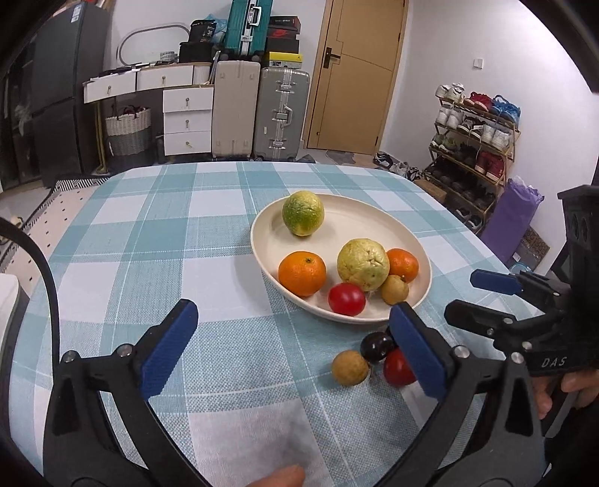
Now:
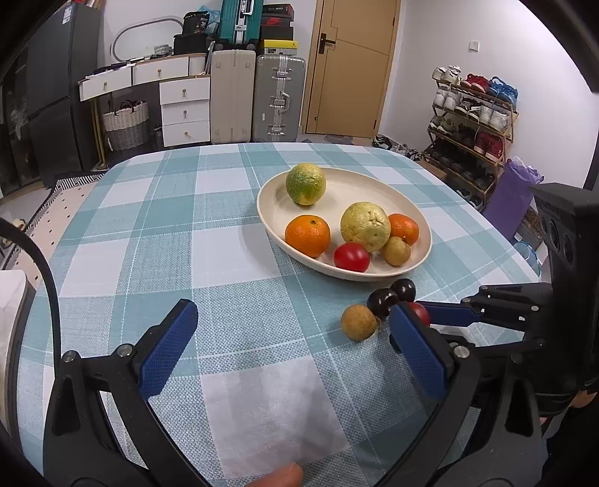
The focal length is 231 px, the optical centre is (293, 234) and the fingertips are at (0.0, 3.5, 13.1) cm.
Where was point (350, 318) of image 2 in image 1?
[341, 366]
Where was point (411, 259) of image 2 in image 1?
[409, 297]
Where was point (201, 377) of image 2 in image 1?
[188, 415]
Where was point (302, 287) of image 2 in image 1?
[294, 327]
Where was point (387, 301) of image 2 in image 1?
[381, 345]
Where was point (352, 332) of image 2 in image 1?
[342, 379]
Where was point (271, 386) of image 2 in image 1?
[258, 428]
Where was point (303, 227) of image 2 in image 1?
[297, 266]
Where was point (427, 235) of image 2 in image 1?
[427, 271]
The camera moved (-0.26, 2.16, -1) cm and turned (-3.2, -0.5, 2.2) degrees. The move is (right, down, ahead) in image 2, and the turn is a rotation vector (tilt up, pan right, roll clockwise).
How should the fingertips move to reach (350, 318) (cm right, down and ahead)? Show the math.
Match in image 1: (341, 366)
Lens distortion: too large to triangulate
Depth ≈ 15.4 cm
Right of the camera ≈ 4.1 cm
Down from the camera ≈ 6.0 cm
Offset = (right, down, depth) − fingertips = (4.1, 6.0, 15.4) − (0.0, 3.5, 13.1) = (4.1, 2.5, 2.3) cm
Would the fingertips close on that exact spot? no
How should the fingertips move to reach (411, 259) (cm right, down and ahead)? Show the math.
Match in image 1: (409, 297)
Lens distortion: too large to triangulate
Depth ≈ 22.3 cm
Right of the camera ≈ 12.7 cm
Down from the camera ≈ 2.7 cm
Offset = (right, down, depth) − fingertips = (12.7, 2.7, 22.3) − (0.0, 3.5, 13.1) = (12.7, -0.8, 9.2) cm
Would the fingertips close on that exact spot? no
